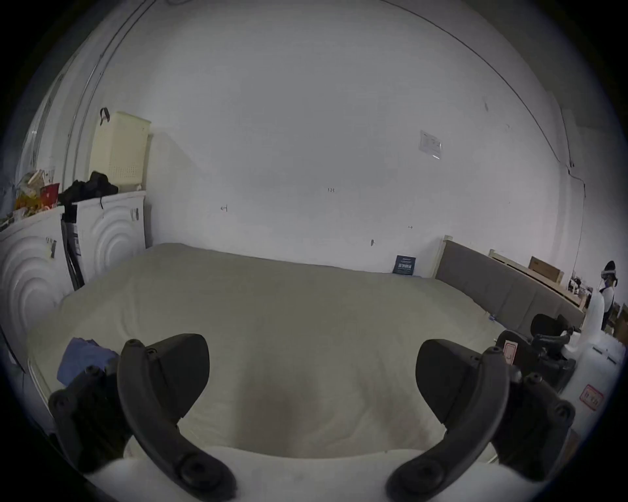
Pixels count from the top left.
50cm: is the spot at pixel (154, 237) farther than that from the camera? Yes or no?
yes
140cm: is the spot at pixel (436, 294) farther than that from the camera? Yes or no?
no
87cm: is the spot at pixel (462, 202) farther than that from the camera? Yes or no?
yes
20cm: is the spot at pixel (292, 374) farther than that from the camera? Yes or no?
yes
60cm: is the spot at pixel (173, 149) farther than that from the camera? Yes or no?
yes
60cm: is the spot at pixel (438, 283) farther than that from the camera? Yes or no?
yes
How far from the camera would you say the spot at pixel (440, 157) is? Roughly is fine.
approx. 104cm
